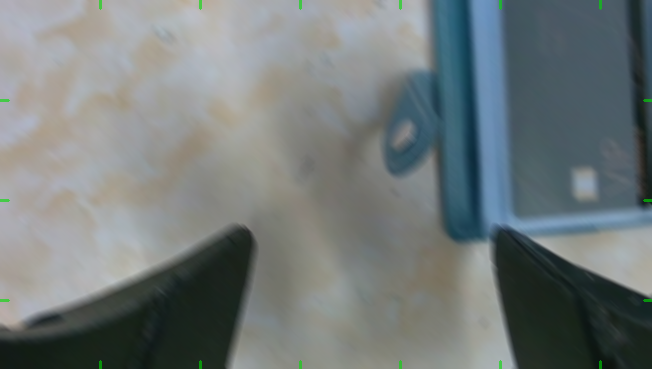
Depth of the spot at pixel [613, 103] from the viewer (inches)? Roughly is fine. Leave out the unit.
6

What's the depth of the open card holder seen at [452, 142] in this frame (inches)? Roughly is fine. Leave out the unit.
6

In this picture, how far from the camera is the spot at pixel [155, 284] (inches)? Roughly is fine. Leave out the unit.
4

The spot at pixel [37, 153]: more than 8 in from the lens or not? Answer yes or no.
No

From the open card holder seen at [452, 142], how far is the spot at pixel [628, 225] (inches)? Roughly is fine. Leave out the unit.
3

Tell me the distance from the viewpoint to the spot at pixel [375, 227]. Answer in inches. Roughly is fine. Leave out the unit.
6

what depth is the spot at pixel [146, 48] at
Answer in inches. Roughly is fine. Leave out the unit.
6

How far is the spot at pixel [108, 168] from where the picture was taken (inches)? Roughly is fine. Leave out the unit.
6

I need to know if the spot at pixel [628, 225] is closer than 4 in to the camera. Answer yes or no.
No

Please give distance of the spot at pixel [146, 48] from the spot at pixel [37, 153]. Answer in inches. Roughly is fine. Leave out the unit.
2

